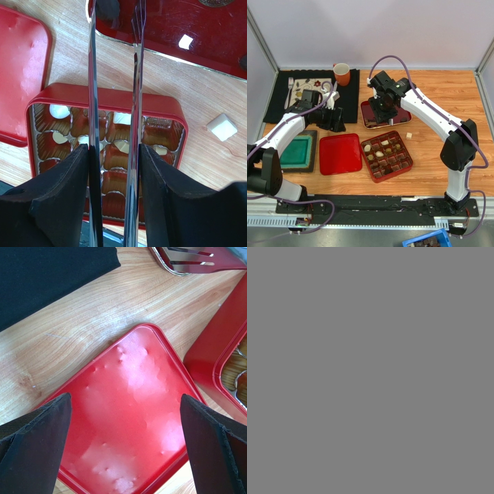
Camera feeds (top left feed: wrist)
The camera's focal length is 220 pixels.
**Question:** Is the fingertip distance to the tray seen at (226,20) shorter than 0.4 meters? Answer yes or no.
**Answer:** Yes

